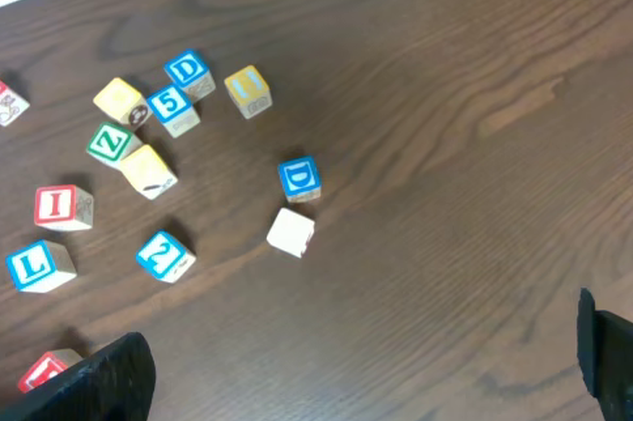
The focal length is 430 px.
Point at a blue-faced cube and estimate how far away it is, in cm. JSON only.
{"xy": [165, 258], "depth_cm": 34.3}
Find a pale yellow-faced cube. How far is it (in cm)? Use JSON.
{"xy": [249, 92], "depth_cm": 39.0}
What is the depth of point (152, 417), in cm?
34.2
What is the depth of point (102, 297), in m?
0.364
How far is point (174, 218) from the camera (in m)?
0.385
